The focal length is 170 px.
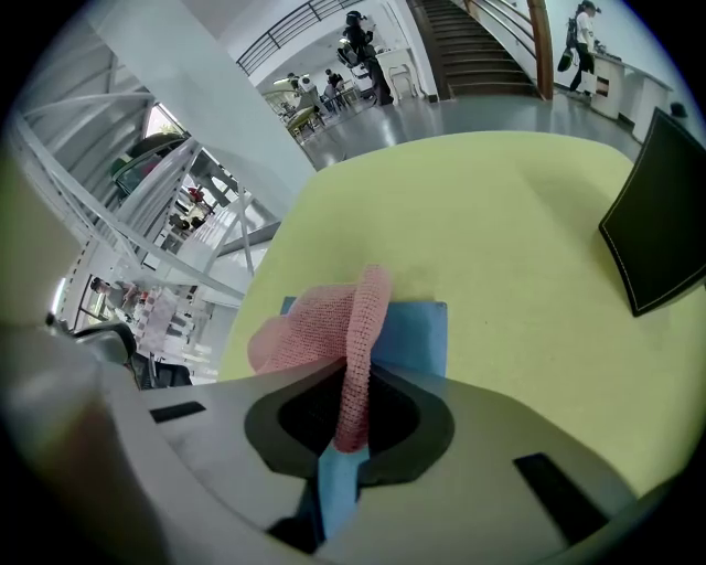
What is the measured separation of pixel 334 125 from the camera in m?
2.224

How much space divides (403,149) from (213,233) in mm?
1026

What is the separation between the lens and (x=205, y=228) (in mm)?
976

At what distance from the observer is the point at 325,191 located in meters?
0.255

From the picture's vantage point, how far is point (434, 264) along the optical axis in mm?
126

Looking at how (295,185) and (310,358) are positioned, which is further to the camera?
(295,185)

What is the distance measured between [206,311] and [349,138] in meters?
2.738

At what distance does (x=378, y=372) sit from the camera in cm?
8.2

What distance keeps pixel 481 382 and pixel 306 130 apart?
427.4cm

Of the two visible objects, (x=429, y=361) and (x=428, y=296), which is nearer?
(x=429, y=361)

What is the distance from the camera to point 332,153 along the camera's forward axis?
4.714 ft

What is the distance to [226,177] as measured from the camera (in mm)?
2174

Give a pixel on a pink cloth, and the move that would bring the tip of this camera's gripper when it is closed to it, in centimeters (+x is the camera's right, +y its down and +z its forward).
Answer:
(320, 327), offset (-1.7, -1.8, 0.6)

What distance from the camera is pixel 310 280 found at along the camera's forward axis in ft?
0.577

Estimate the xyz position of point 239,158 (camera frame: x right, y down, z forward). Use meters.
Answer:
(-0.457, -0.471, 0.502)

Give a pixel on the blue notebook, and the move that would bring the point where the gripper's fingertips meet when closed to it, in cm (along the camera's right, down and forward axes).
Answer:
[414,331], offset (4.3, -1.9, -0.8)

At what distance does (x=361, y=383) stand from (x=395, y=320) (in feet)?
0.147

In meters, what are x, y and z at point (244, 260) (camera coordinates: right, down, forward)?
(-1.030, -0.151, 1.385)

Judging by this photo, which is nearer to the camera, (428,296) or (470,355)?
(470,355)
